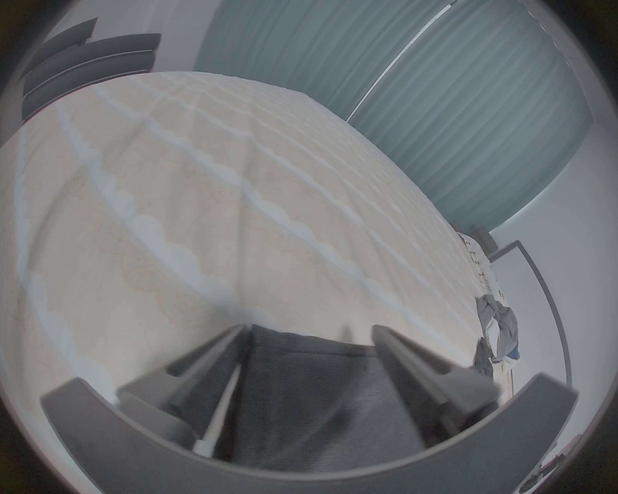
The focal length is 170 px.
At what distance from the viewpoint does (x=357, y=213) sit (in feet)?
0.677

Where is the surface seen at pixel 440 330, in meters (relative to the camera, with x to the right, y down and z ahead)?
(0.185, 0.117, 0.180)

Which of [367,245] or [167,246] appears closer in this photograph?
[167,246]

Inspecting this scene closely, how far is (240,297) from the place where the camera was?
86 millimetres

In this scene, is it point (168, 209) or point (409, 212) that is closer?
point (168, 209)

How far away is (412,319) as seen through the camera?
15.7 cm

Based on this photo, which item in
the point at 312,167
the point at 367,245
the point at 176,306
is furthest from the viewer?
the point at 312,167

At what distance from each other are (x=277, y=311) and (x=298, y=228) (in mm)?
69

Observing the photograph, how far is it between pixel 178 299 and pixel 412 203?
0.584m

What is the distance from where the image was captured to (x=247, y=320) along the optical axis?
81 mm

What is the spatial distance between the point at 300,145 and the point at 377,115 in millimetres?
1256

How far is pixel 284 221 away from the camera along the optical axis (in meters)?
0.133

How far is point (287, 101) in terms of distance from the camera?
41.3 cm

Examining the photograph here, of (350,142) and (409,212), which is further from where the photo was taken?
(350,142)

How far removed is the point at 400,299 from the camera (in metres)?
0.163

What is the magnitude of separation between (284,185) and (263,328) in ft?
0.422

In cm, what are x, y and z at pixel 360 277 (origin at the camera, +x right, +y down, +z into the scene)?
(4.8, 2.7, 14.7)

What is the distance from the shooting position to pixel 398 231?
0.839ft

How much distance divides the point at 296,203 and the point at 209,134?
5.00 inches

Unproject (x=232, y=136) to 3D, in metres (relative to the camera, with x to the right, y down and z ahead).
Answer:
(-0.087, -0.127, 0.160)

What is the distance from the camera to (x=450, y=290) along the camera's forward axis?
281mm

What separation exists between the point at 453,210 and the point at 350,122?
1.235 metres

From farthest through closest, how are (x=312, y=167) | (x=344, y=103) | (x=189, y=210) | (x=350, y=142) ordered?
(x=344, y=103) > (x=350, y=142) > (x=312, y=167) > (x=189, y=210)
